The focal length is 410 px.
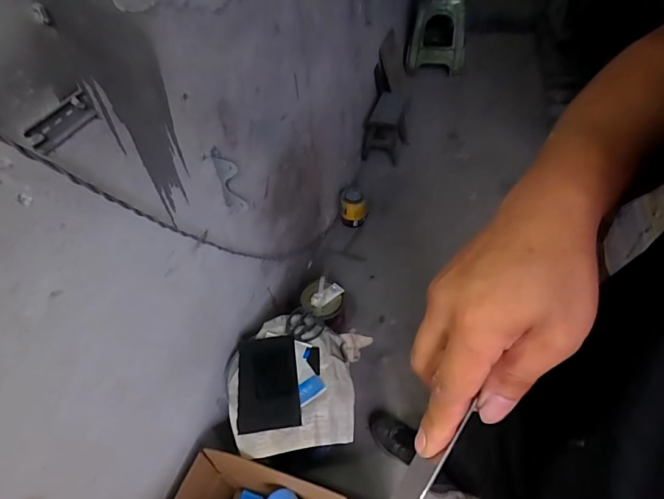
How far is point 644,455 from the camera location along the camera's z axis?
20.9 cm

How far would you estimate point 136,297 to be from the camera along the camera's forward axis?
2.387ft

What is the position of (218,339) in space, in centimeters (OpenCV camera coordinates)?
(-28.4, 22.4, 102.6)

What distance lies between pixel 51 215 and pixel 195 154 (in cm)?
33.3

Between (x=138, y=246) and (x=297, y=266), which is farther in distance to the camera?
(x=297, y=266)

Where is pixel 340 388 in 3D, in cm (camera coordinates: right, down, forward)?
(2.0, 34.0, 100.8)

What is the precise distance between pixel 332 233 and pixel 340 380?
3.225 ft

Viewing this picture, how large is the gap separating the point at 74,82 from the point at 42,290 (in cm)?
26.9

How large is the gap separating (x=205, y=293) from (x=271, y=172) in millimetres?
469

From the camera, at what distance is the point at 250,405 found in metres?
0.964

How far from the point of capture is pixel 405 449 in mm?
1168

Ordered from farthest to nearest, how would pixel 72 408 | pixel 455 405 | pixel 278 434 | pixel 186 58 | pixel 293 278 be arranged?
pixel 293 278, pixel 278 434, pixel 186 58, pixel 72 408, pixel 455 405

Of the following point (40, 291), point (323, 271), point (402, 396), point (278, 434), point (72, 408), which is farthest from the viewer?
point (323, 271)

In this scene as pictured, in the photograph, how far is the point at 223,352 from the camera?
107.3 centimetres

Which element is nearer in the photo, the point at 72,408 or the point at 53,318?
the point at 53,318

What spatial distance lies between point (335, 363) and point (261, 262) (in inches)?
13.81

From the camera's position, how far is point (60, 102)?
20.01 inches

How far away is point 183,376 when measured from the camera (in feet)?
2.985

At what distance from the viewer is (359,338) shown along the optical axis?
1.218 metres

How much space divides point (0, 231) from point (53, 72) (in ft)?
0.653

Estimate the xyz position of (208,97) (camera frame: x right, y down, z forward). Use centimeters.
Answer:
(-24.4, -29.9, 81.1)

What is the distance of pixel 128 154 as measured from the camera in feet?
2.081

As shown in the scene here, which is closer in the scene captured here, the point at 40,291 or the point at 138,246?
the point at 40,291
